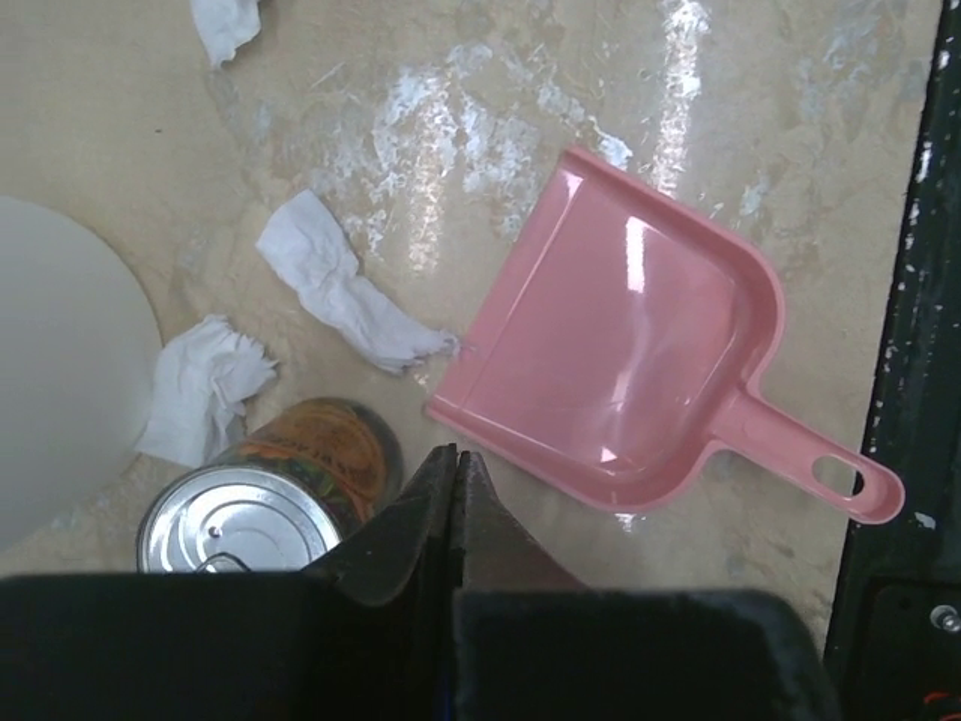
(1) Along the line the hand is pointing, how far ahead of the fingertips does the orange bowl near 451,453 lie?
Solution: Can't see any orange bowl
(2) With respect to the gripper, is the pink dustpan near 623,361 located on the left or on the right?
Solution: Right
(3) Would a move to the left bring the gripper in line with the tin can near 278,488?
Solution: Yes
